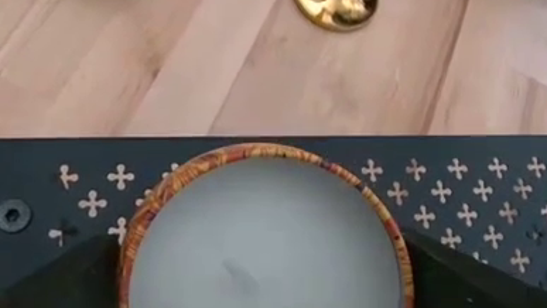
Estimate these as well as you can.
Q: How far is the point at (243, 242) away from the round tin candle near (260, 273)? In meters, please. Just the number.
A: 0.007
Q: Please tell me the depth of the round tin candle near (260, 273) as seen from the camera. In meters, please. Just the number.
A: 0.093
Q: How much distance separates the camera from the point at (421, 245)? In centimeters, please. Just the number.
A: 9.8
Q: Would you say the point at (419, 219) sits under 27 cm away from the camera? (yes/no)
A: yes
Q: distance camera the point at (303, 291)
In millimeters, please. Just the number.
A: 95
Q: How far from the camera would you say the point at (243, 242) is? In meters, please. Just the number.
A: 0.093
